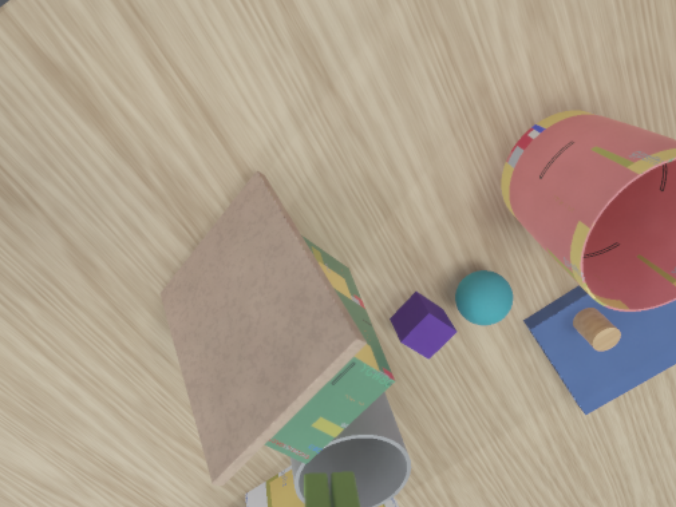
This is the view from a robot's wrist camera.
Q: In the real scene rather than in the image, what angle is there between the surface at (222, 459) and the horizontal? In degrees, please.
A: 72 degrees
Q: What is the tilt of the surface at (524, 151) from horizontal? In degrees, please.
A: 86 degrees
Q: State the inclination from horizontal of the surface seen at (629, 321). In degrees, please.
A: 0 degrees
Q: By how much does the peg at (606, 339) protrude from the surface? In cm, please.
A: 2.7 cm
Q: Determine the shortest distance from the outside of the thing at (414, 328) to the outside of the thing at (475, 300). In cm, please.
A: 0.9 cm
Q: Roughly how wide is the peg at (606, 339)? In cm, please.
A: 2.2 cm
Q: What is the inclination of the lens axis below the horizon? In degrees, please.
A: 60 degrees
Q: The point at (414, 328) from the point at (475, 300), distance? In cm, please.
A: 4.6 cm
